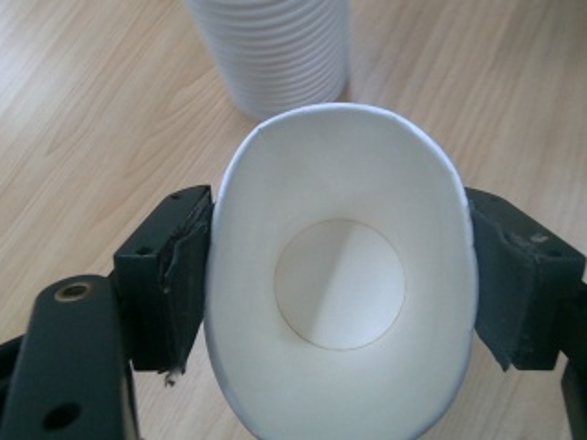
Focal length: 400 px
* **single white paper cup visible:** Yes
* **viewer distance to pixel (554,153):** 199 mm
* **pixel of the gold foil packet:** Not visible
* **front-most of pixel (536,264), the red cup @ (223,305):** Not in this picture
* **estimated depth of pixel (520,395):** 170 mm
